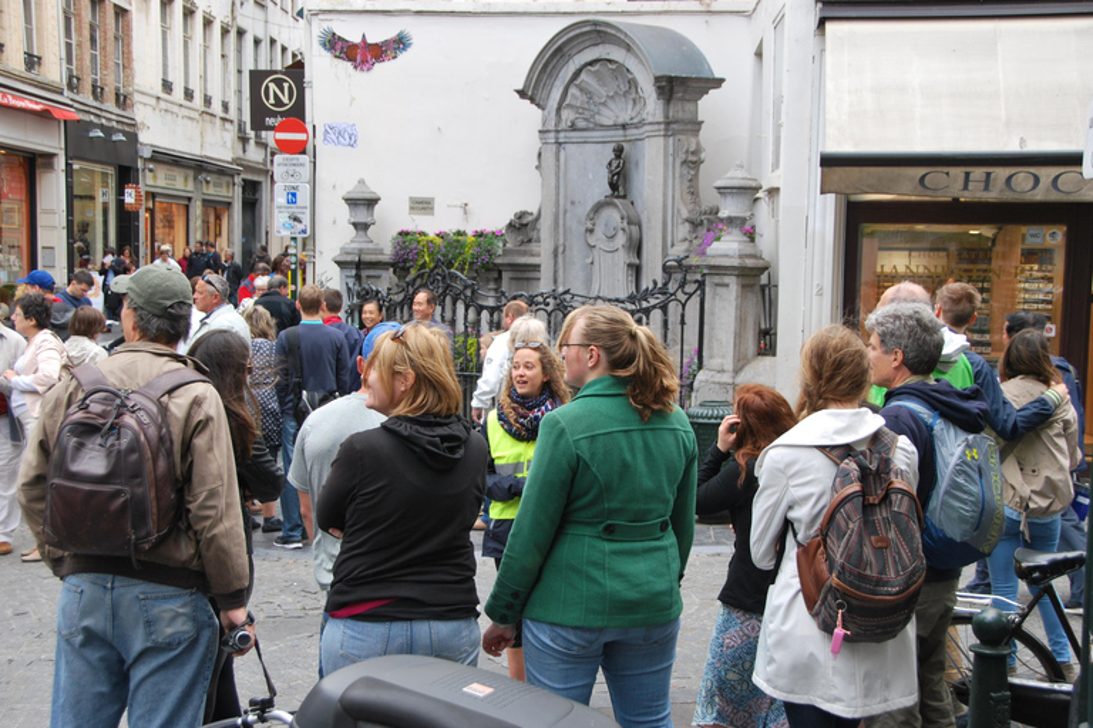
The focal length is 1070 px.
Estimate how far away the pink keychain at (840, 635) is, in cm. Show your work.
Edge pixels: (843, 609), (832, 653)
Physical span ~ 12.9 cm
Apparent span = sqrt((843 - 832)**2 + (653 - 609)**2) = 45 px
Depth = focal length * physical span / apparent span = 1070 * 12.9 / 45 = 306.7 cm
